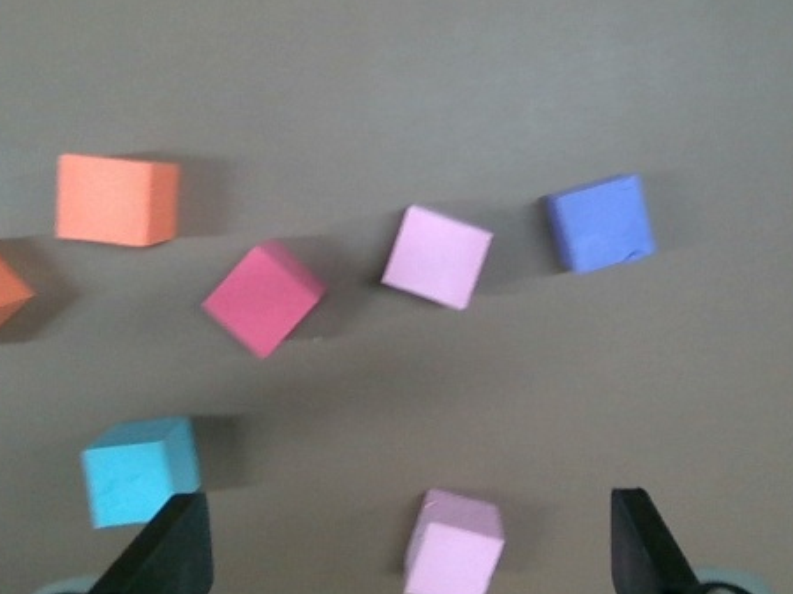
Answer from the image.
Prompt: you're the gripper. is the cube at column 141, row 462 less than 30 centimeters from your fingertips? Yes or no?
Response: No.

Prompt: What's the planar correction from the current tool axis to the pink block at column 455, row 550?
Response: Right 1.3 centimeters, down 20.8 centimeters.

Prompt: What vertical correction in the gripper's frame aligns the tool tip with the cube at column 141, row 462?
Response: Down 13.6 centimeters.

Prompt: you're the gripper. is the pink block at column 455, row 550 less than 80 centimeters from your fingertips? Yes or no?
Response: Yes.

